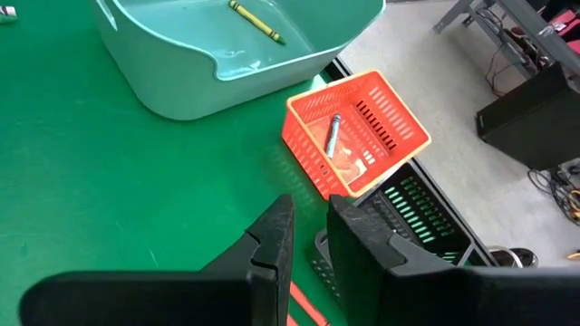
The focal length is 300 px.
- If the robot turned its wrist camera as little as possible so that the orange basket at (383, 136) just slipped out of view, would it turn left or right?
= left
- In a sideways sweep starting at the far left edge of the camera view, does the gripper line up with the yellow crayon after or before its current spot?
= before
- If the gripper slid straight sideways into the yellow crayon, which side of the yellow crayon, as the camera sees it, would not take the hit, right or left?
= left
